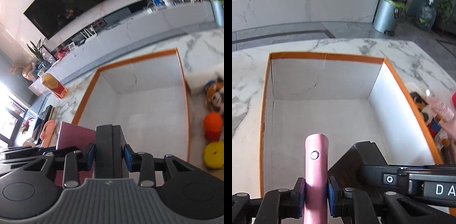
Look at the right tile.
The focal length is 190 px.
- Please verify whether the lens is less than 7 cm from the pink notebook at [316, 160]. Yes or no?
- no
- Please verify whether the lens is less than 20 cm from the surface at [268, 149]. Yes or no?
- no
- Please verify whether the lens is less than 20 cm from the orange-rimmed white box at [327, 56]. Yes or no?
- no
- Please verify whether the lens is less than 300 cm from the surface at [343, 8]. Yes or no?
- yes
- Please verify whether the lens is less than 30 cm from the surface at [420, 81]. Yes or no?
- no
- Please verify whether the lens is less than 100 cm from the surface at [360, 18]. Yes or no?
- no
